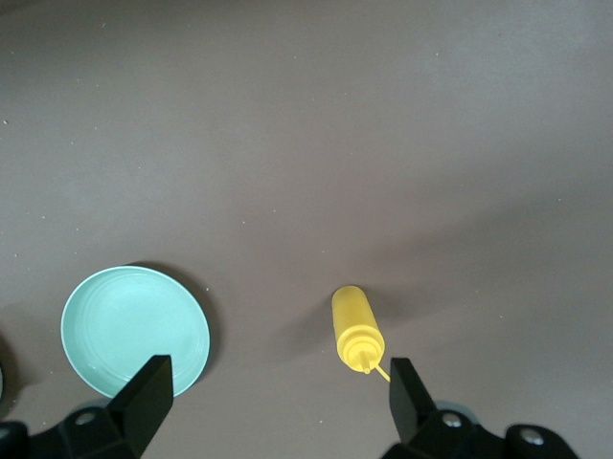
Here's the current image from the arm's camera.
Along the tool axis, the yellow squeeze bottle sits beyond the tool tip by 7.3 inches.
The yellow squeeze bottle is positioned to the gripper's right.
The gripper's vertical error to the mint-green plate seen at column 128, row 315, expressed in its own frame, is 3.7 inches down.
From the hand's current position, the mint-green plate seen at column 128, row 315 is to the left.
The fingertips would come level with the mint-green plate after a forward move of 13.2 inches.
